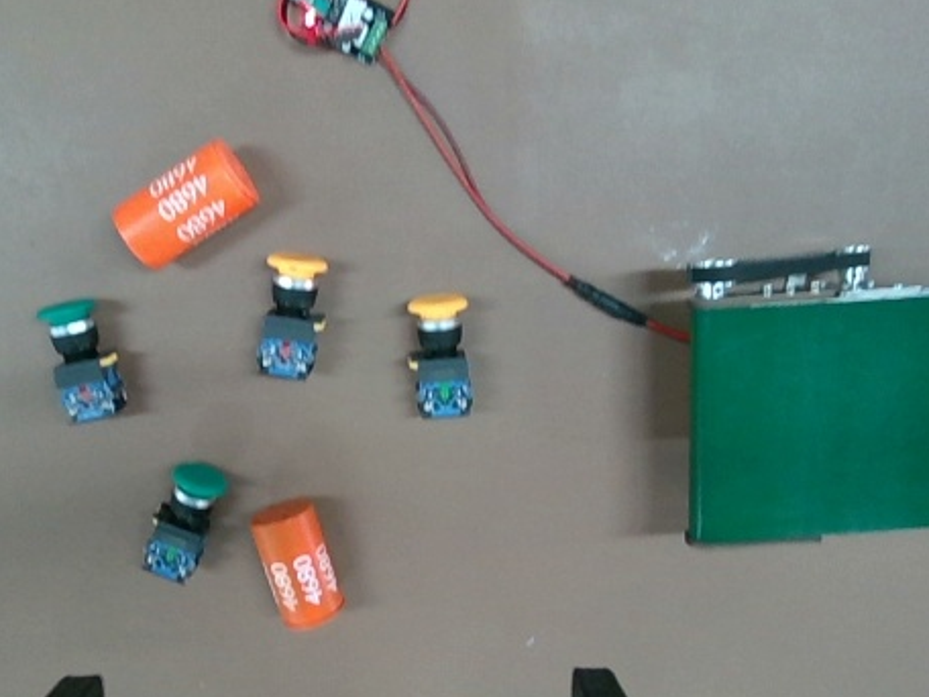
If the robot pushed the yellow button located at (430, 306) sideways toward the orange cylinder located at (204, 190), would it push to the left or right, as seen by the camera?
left
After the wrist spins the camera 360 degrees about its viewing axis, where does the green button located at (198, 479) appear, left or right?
left
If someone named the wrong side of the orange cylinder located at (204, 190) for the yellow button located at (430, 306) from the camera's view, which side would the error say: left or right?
left
